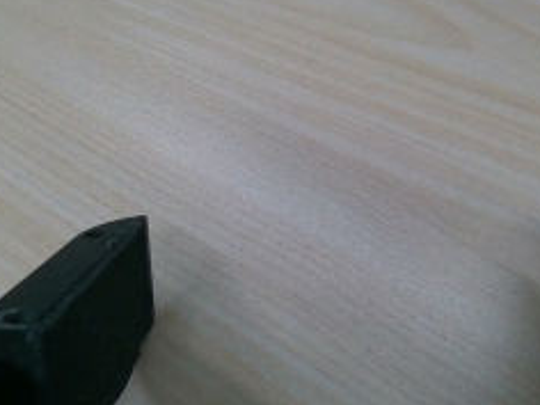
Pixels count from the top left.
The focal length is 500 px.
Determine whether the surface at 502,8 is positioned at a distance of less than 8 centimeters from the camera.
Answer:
No
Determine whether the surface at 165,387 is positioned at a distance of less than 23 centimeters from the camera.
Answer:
Yes
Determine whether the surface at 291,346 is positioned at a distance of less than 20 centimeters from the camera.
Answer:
Yes
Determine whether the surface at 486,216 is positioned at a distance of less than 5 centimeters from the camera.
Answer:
No
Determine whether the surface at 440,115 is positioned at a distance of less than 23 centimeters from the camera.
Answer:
Yes
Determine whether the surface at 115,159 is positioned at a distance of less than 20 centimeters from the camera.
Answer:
Yes
